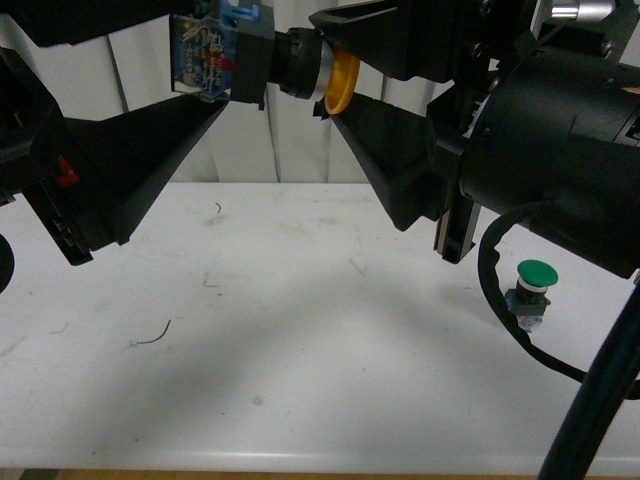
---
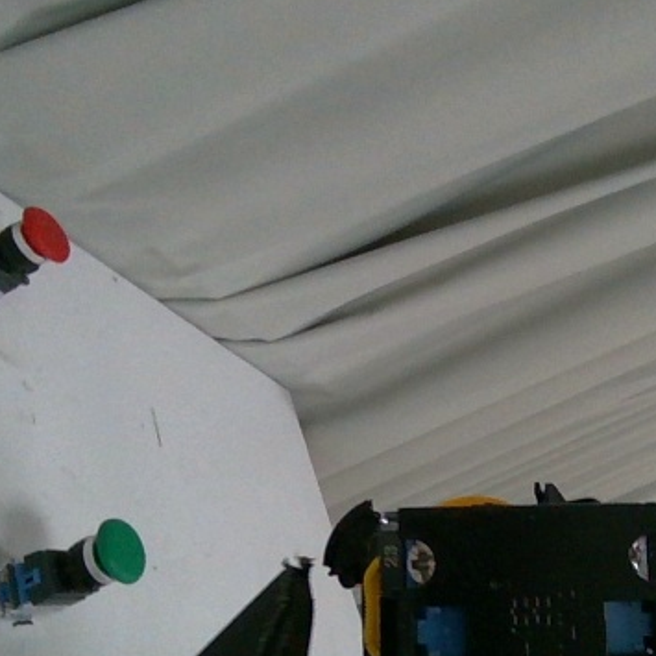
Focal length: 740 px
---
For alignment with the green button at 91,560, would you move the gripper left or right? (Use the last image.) left
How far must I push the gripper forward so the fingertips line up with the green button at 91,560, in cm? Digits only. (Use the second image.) 22.7
